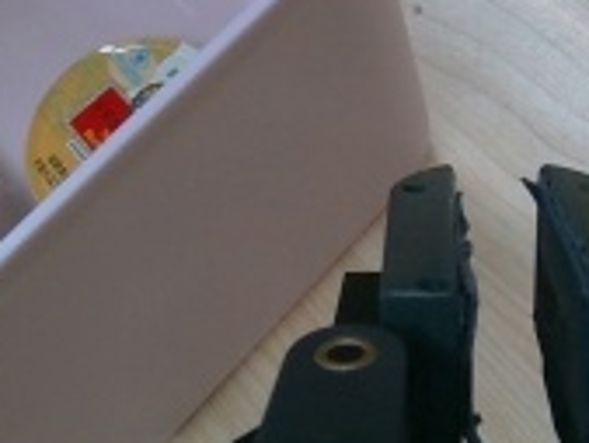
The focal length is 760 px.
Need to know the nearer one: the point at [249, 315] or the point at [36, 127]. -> It's the point at [249, 315].
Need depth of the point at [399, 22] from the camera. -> Looks like 0.170 metres.
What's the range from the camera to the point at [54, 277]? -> I'd estimate 0.141 metres.
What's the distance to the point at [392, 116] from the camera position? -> Its depth is about 0.196 metres.
